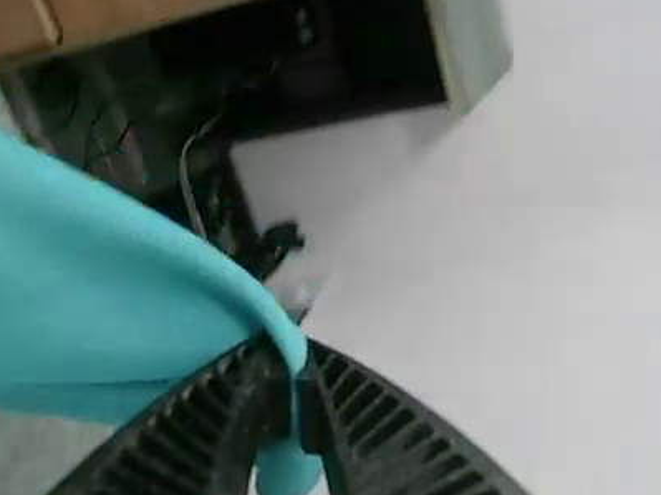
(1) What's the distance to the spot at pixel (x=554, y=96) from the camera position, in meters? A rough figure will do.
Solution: 1.6
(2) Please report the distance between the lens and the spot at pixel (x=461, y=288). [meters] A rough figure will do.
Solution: 1.4
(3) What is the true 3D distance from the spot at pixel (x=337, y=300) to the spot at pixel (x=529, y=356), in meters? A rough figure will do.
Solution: 0.5
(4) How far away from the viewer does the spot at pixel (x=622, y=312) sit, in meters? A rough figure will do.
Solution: 1.2
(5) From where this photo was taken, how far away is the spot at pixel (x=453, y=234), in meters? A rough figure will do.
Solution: 1.6
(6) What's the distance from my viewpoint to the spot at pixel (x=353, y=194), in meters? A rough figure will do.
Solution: 1.8
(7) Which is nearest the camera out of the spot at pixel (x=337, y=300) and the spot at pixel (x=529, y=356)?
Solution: spot at pixel (x=529, y=356)
